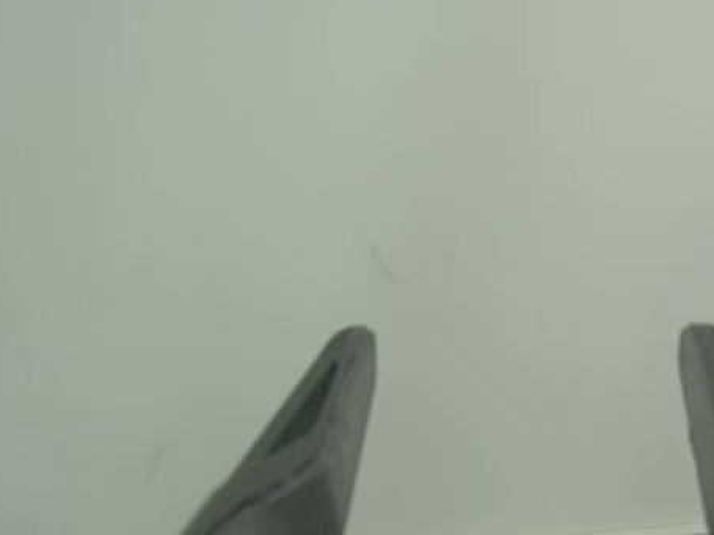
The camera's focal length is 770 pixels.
Where along the depth axis is the spot at pixel (x=167, y=515), counting from the camera in mm? Leave out the unit.
Answer: 652
Where along the depth axis is the spot at pixel (x=223, y=236), counting from the camera in mm? Leave out the unit.
Answer: 577
Where along the depth axis is the spot at pixel (x=189, y=325), counting from the camera in mm? Leave out the unit.
Answer: 599
